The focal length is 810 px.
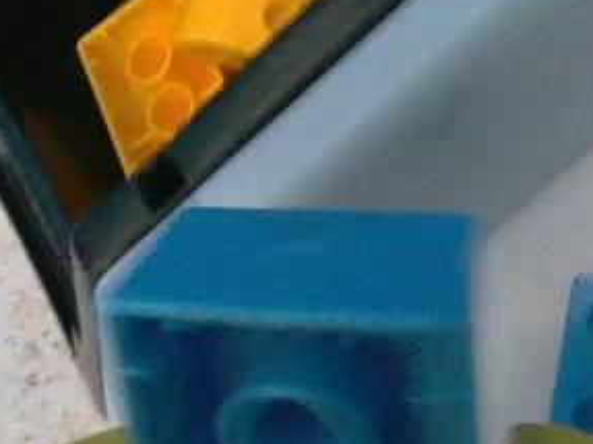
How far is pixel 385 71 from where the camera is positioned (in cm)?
10.6

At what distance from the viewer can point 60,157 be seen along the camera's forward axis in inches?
7.22

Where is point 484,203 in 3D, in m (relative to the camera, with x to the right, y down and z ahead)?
(0.036, -0.004, 0.154)

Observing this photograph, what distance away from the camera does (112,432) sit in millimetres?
88

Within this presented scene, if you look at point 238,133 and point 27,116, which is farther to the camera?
point 27,116

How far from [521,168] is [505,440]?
0.06 meters

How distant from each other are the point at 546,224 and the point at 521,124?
3.9 centimetres

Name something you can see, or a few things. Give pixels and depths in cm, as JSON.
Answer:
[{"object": "blue brick", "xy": [292, 424], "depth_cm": 8.1}]

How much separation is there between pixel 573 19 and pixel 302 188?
0.05 meters

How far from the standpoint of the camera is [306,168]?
0.11 metres

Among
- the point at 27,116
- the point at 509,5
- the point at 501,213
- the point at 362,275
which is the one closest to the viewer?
the point at 362,275

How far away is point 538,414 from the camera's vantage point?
16.1 centimetres

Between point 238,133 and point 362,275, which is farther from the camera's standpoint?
point 238,133

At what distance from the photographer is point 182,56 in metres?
0.19

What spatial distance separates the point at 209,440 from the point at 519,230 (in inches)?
4.17

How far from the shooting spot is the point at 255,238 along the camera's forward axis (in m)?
0.08

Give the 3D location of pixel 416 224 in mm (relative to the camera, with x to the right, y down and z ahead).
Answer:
(12, 0, 80)

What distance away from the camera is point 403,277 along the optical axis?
0.236ft
